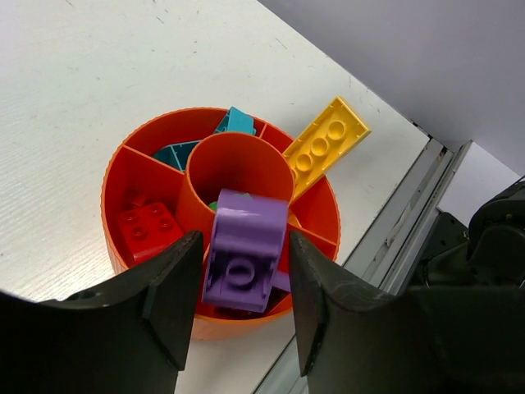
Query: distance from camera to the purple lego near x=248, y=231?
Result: 5.6 inches
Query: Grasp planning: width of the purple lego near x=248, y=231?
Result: 1.3 inches
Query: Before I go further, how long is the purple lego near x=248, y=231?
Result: 2.2 inches
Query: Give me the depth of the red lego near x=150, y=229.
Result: 7.7 inches
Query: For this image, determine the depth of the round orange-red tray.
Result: 8.2 inches
